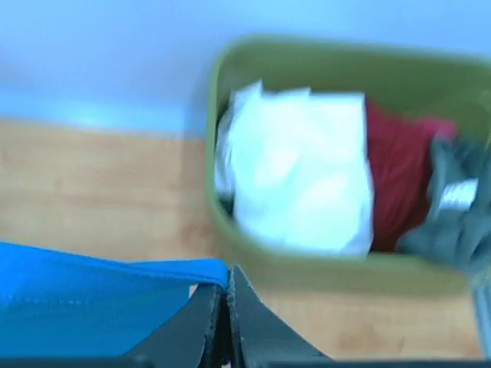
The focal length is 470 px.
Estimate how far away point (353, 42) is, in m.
0.548
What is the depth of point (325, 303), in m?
0.577
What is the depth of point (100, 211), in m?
0.601
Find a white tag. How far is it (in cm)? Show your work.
Location: (457, 197)
Endpoints: (442, 194), (475, 194)
Apparent size = 475 - 442 = 33 px
Physical size ≈ 3.2 cm
Depth = focal length · physical size / apparent size = 470 · 3.2 / 33 = 45.6 cm
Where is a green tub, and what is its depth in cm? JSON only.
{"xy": [418, 83], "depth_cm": 59.1}
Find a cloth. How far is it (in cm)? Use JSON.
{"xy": [487, 217], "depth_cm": 44.2}
